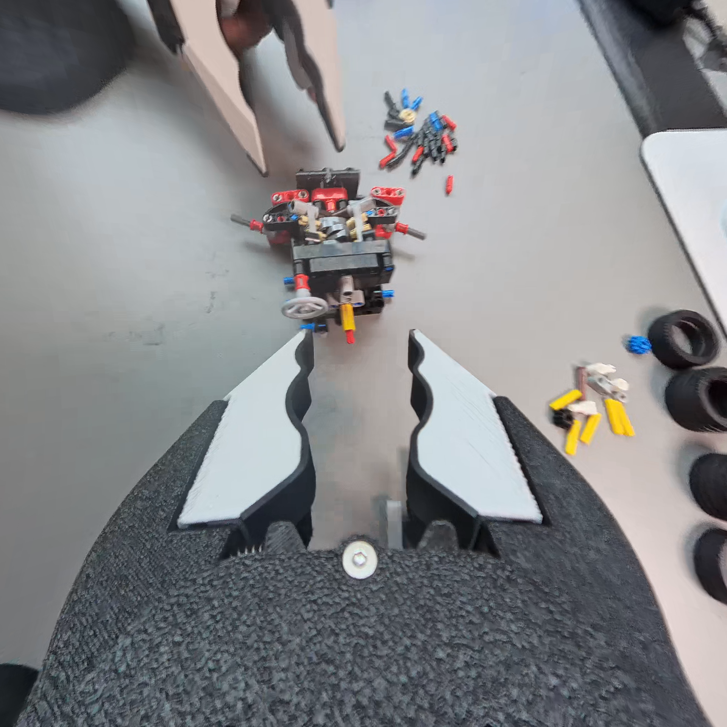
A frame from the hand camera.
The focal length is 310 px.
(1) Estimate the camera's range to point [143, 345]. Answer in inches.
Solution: 7.3 inches or so.
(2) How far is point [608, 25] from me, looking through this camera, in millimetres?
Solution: The camera is 320 millimetres from point [608, 25].
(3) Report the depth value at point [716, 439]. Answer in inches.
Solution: 8.4 inches, roughly.
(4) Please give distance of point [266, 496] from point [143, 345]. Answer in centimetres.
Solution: Best guess: 17.0 centimetres.
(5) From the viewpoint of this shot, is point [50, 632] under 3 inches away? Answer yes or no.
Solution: No.
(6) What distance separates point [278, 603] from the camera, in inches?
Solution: It's about 1.8 inches away.
